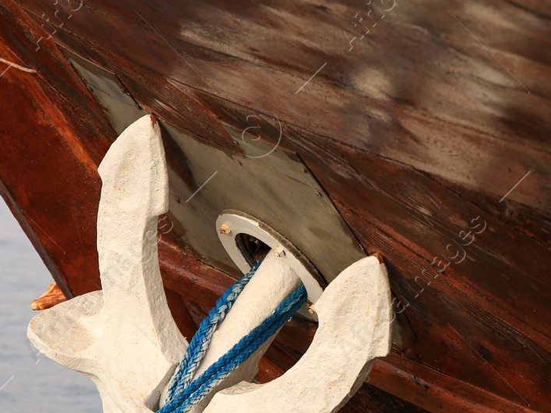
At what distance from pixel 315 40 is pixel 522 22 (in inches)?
15.6

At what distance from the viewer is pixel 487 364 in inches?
79.3

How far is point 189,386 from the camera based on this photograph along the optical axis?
2.04m

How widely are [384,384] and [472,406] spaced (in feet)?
0.72

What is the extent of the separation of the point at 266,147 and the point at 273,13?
0.35 m

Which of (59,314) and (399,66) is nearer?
(399,66)

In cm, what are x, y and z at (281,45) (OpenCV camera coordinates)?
(1, -26, 171)

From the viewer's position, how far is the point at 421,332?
6.82 ft

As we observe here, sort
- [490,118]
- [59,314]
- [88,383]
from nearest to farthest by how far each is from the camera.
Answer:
1. [490,118]
2. [59,314]
3. [88,383]

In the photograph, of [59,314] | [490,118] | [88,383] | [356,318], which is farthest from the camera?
[88,383]

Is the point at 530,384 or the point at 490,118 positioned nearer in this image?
the point at 490,118

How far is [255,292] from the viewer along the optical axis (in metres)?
2.12

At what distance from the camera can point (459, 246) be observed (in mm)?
1806

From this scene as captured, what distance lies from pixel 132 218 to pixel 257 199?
252 mm

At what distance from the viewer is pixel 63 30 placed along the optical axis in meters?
2.19

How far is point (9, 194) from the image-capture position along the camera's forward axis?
9.11ft

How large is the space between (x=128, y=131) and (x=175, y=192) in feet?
1.09

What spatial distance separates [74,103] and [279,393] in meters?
0.92

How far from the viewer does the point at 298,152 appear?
1899mm

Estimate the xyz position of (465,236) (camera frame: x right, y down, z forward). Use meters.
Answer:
(0.33, 0.05, 1.78)

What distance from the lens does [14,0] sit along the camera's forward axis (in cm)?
227

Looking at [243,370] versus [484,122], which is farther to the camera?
[243,370]

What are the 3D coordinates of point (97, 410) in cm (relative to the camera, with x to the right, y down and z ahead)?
(-173, 200, 1017)
